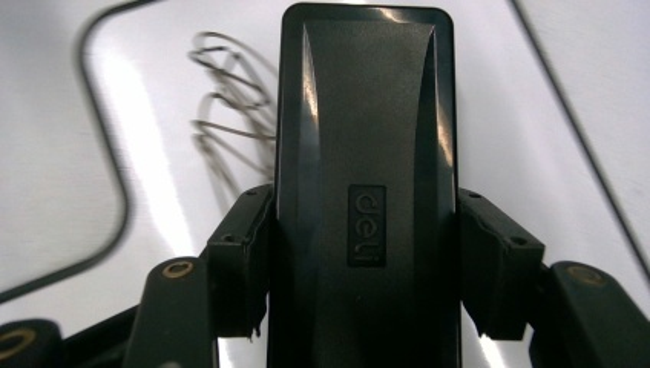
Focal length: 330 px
| physical length of the small logo at (367, 195) | 0.7 inches |
